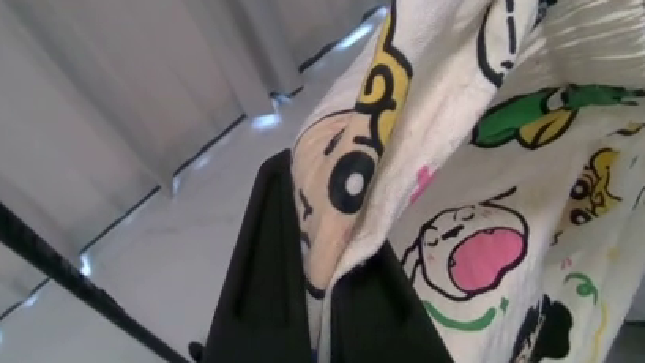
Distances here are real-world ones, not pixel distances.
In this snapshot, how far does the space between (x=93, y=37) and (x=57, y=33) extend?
0.096m

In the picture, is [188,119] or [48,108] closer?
[48,108]

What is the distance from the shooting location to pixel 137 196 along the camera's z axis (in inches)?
62.93

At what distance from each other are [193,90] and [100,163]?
362 mm

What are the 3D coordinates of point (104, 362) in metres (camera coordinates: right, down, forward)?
(-0.568, 0.473, 1.272)

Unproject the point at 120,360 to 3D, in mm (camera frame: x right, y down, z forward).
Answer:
(-521, 463, 1262)

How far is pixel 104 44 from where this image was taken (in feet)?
4.325

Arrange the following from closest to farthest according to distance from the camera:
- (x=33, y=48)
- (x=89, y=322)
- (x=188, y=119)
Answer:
1. (x=33, y=48)
2. (x=89, y=322)
3. (x=188, y=119)

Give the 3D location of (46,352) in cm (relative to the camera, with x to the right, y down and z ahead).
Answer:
(-77.1, 48.1, 134.0)

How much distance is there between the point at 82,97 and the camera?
1328 millimetres

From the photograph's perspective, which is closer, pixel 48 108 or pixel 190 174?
pixel 48 108

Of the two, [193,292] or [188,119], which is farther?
[188,119]

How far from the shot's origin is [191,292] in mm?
1340

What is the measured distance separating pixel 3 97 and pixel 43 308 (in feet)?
2.125

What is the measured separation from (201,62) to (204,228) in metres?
0.509

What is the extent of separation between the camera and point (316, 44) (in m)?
1.785

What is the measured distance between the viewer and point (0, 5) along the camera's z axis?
3.621 feet

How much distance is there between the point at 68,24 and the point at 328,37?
87.8cm

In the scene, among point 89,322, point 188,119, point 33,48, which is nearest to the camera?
point 33,48

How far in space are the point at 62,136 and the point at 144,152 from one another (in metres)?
0.249

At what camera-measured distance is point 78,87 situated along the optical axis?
131.1 centimetres

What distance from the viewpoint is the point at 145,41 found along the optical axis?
1.393 meters

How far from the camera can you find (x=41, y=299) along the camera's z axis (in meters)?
1.467
